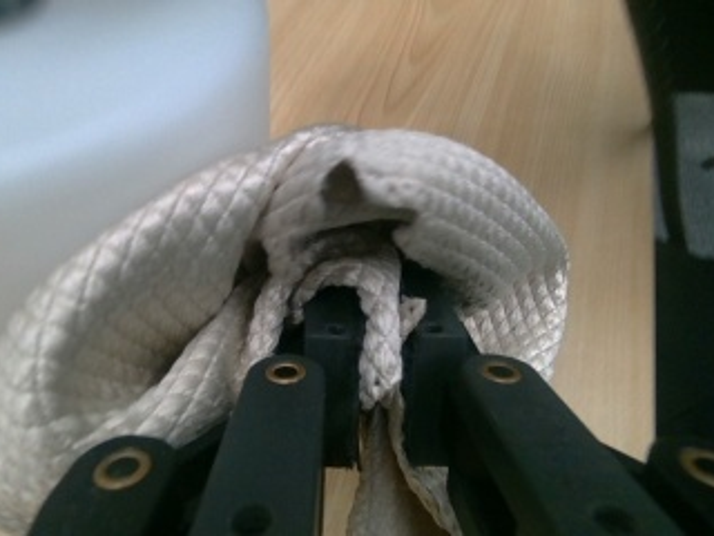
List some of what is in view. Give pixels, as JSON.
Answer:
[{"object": "container", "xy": [43, 168]}, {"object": "quilted white cloth", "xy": [177, 336]}]

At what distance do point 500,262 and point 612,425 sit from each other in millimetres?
117

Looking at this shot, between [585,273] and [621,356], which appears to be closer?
[621,356]

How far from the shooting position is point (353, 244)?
0.290ft

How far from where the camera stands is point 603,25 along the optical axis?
1.108 ft

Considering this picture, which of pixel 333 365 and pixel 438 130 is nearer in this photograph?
pixel 333 365

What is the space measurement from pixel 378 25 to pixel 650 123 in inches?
6.40

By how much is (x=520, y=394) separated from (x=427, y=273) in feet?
0.106

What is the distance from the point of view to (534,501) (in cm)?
4.9

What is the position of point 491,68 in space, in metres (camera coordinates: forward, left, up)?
(0.288, -0.078, 0.116)

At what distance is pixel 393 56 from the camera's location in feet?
0.912

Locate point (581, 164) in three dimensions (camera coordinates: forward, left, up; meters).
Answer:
(0.252, -0.111, 0.052)

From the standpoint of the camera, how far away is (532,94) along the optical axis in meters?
0.279

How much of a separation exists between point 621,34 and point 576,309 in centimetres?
23.5

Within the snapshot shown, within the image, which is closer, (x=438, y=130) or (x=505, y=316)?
(x=505, y=316)

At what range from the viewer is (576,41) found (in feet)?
1.052

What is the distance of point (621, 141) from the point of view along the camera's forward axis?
0.269 m

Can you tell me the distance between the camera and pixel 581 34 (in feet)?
1.072
